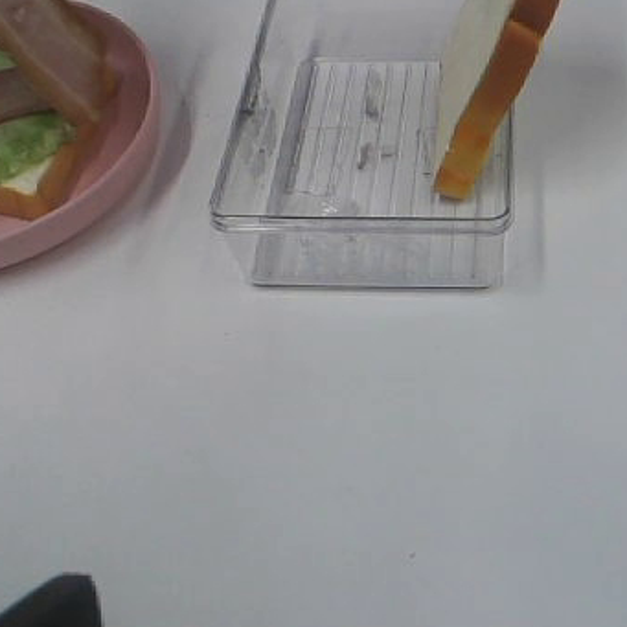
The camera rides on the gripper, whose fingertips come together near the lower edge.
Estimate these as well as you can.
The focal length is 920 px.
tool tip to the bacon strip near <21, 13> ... 421 millimetres.
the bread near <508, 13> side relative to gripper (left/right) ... Right.
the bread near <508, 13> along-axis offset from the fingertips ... 303 millimetres.
